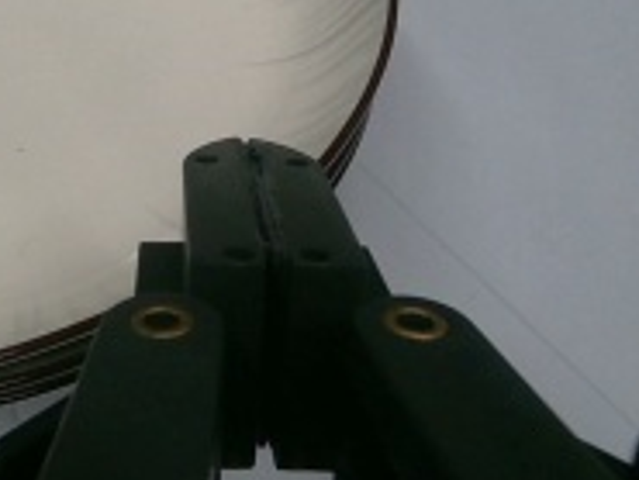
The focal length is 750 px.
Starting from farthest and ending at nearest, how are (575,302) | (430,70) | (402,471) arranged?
(430,70) > (575,302) > (402,471)

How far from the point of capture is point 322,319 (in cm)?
7.9

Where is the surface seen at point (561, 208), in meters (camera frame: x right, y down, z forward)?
(0.054, -0.008, 0.184)

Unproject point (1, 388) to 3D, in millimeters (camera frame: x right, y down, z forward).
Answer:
(-47, 22, 107)

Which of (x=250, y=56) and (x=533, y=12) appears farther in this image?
(x=533, y=12)

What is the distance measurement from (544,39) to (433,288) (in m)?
0.087

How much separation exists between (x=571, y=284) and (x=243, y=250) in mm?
110

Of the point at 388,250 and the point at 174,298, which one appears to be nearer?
the point at 174,298

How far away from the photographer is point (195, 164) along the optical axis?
0.103 m

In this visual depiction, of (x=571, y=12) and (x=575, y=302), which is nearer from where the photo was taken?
(x=575, y=302)

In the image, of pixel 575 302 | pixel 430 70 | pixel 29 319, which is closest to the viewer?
pixel 29 319

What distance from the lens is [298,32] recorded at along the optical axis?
0.173 m

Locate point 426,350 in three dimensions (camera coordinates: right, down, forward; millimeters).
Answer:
(9, 10, 70)

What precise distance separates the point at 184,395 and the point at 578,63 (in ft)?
0.581

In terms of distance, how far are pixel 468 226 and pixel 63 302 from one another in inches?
3.59

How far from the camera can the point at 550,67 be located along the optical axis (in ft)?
0.682

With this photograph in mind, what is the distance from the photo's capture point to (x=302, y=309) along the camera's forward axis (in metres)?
0.078

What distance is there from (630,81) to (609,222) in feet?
0.156

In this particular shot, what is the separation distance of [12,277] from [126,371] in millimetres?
99

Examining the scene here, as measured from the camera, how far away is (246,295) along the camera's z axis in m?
0.079

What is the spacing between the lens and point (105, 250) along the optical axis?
15.8 centimetres

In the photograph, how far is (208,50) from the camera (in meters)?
0.181

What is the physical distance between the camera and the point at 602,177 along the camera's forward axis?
19.0 centimetres
